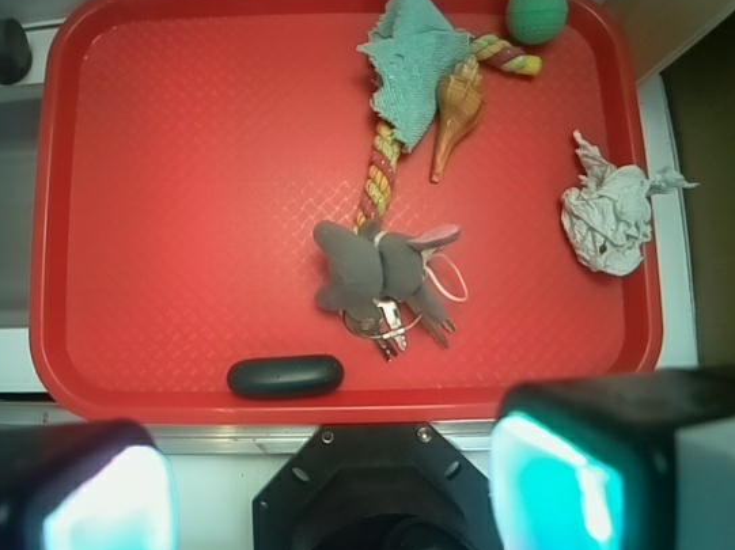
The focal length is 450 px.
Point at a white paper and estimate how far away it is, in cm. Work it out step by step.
Position in the image: (612, 212)
Opposite edges: (591, 270), (633, 164)
Apparent span = sqrt((633 - 591)^2 + (270 - 164)^2) = 114 px
Actual span ≈ 7.3 cm
Distance = focal length * actual span / apparent span = 450 * 7.3 / 114 = 28.8 cm
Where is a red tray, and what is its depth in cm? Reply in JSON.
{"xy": [182, 231], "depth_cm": 30.2}
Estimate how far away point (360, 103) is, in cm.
31.1
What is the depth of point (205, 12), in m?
0.313
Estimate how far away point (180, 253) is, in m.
0.300
